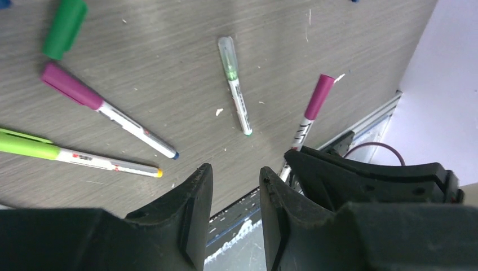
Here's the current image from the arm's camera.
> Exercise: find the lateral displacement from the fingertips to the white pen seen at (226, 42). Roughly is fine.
Approximately 9 millimeters left.
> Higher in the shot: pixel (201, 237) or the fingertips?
In the shot, the fingertips appear higher than pixel (201, 237).
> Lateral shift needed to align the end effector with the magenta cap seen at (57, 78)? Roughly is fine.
Just about 117 millimeters left.
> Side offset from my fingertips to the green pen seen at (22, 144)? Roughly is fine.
147 millimeters left to line up with the green pen seen at (22, 144).
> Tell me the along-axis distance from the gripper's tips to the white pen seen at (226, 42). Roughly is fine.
About 130 millimeters.
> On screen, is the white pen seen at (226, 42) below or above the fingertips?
In the frame, the white pen seen at (226, 42) is above the fingertips.
